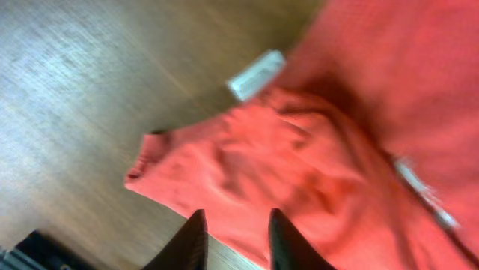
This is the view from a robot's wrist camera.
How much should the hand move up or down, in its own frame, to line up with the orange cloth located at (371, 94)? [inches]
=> For the arm to point straight at the orange cloth located at (371, 94), its up/down shift in gripper coordinates is 1.3 inches up.
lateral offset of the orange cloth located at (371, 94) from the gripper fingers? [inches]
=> 3.0 inches right to line up with the orange cloth located at (371, 94).
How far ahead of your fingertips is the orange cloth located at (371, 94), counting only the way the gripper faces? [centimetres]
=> About 6.5 centimetres along the axis.
